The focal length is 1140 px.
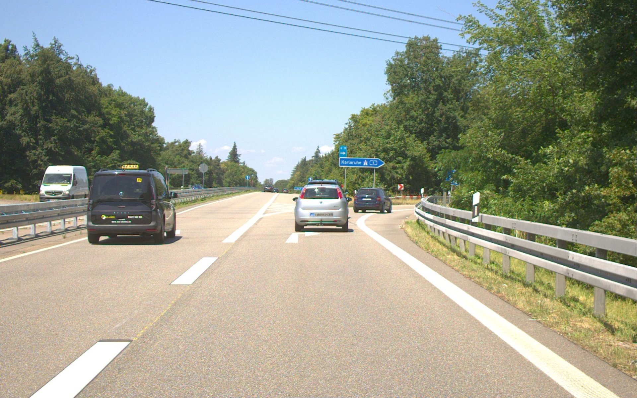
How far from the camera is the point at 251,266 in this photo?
20204mm

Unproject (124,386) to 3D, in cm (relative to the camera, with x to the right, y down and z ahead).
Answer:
(-143, 142, 848)

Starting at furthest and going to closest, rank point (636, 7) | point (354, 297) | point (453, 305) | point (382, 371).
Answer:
point (636, 7)
point (354, 297)
point (453, 305)
point (382, 371)

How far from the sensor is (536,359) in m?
9.86

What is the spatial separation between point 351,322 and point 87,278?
22.0 ft

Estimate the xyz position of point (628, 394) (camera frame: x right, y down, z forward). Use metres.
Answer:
(2.26, 1.44, 8.21)

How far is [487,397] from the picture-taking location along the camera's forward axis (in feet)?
26.6

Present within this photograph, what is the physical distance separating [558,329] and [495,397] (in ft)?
12.4

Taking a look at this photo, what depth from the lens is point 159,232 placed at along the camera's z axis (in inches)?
1005

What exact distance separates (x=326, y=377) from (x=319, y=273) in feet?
32.8

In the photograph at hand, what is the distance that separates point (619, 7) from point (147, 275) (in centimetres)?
1029

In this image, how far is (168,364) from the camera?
31.0ft

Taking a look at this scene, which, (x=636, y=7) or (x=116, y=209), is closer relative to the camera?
(x=636, y=7)

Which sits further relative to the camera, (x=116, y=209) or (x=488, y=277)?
(x=116, y=209)

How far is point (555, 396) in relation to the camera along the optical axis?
8.08 meters

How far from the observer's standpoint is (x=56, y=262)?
21.1 metres

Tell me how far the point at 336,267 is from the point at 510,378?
1142cm

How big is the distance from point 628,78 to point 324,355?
43.9 feet

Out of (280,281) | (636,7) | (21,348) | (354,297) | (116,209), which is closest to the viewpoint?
(21,348)

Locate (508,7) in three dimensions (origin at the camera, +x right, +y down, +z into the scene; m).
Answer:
(5.60, -5.45, 33.21)

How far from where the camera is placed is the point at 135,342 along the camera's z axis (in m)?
10.7

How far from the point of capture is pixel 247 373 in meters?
9.09
